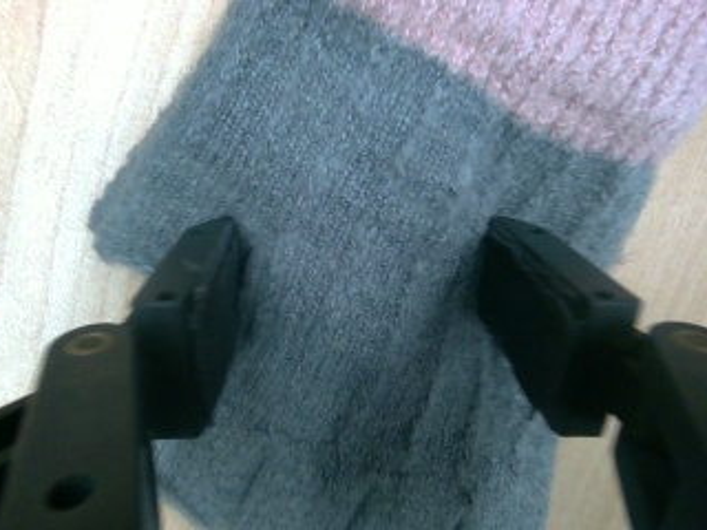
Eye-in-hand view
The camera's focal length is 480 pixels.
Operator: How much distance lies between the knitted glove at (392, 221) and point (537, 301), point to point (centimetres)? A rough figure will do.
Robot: 3 cm
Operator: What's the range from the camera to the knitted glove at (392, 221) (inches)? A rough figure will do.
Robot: 4 in
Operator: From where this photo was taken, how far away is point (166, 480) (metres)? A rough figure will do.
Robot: 0.10 m
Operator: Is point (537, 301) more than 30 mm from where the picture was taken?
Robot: yes
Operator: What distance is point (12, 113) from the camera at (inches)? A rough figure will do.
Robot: 4 in
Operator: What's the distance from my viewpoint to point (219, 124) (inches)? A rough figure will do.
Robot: 4 in
